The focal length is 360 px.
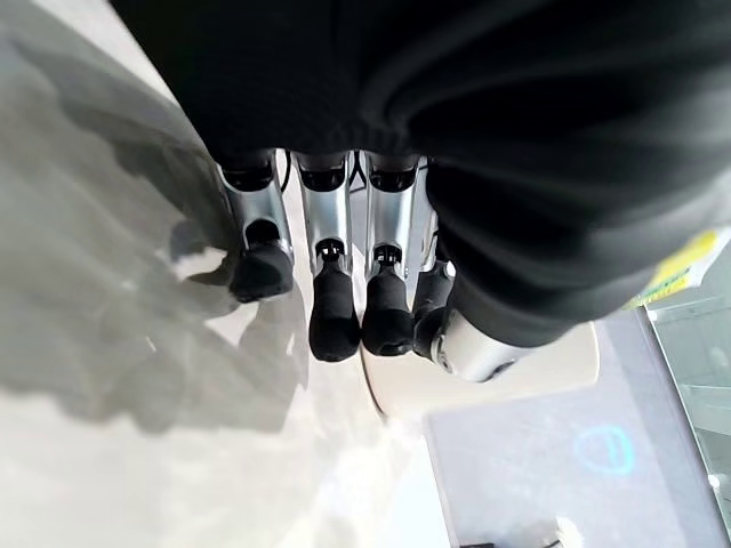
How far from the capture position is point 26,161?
68 mm

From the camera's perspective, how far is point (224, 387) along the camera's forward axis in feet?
0.341

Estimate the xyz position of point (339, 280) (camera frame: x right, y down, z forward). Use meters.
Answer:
(-0.013, -0.006, 0.138)

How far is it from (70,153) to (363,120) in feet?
0.210

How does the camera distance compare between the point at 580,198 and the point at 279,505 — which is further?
the point at 279,505

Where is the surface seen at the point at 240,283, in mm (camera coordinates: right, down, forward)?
(-40, -4, 108)

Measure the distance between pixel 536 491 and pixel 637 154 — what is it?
52.7 centimetres

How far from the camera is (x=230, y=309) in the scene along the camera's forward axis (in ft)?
0.378

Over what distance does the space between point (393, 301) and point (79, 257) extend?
8.9 centimetres

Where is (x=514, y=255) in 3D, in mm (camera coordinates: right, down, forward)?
(25, -7, 63)

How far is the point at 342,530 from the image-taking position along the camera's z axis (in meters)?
0.159

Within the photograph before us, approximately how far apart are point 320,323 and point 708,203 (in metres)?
0.101

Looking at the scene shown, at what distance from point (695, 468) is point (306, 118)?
0.606 metres

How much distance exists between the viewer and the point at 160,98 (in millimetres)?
109

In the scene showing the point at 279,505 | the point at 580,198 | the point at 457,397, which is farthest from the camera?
the point at 457,397

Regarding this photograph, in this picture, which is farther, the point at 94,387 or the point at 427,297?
the point at 427,297

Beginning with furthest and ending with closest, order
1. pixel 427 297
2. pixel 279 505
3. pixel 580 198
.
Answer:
pixel 427 297 > pixel 279 505 > pixel 580 198

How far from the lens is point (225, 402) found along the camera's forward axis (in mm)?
103

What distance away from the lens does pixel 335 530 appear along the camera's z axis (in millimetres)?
152

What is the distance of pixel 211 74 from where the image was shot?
64 mm

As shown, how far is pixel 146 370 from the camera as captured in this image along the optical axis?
8.1 centimetres

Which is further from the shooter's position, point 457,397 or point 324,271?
point 457,397

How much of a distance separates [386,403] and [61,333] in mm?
210
